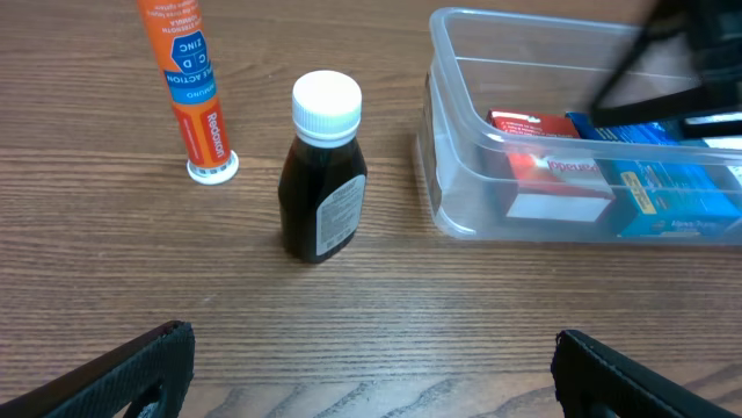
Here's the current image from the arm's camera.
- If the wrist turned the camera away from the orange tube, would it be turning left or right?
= right
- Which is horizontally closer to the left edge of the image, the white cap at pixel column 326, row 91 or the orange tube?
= the orange tube
